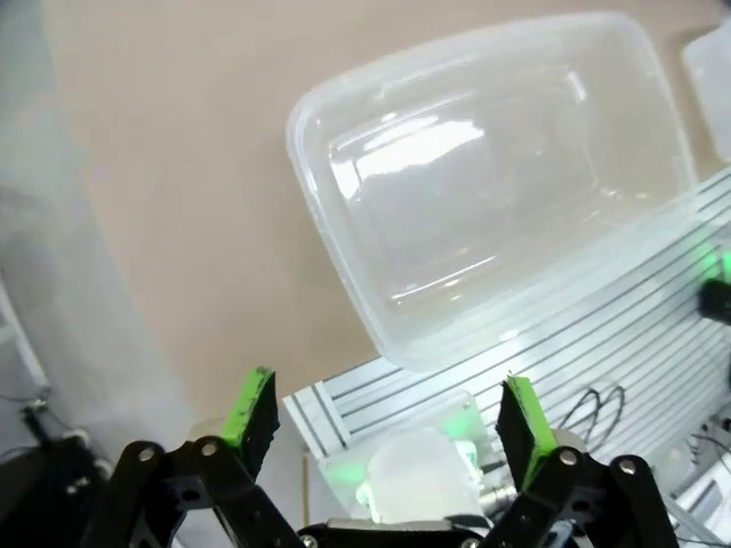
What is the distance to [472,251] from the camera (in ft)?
1.241

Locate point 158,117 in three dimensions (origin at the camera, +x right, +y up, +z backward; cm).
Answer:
(-18.8, 14.7, -32.3)

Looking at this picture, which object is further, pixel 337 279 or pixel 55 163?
pixel 55 163

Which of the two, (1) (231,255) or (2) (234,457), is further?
(1) (231,255)

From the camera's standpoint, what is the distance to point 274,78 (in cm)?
33.1

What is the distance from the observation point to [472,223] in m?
0.374

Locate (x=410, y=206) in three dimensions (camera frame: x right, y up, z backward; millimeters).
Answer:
(40, 66, -364)

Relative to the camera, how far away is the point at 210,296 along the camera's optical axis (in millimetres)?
355

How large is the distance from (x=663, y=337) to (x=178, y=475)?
2.569 ft

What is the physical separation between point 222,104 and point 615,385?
0.706 m

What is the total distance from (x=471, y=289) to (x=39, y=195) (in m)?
1.329

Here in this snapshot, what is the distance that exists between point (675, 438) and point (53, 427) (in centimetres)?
189.0

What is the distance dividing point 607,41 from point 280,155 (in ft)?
1.060

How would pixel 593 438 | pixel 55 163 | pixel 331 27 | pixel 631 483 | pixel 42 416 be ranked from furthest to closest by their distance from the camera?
pixel 42 416 > pixel 55 163 > pixel 593 438 > pixel 331 27 > pixel 631 483

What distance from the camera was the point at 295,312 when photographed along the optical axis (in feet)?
1.203

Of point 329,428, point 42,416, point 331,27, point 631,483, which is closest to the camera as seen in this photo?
point 631,483

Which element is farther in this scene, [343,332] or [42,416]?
[42,416]

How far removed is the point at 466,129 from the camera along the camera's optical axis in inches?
14.11

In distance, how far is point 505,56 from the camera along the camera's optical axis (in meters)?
0.350

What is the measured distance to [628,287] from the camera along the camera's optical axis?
0.578 meters

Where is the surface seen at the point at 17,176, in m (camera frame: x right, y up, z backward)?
(-1.145, 0.341, -0.984)

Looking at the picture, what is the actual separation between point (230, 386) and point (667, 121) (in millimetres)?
479

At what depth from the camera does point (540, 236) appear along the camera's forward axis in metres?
0.385
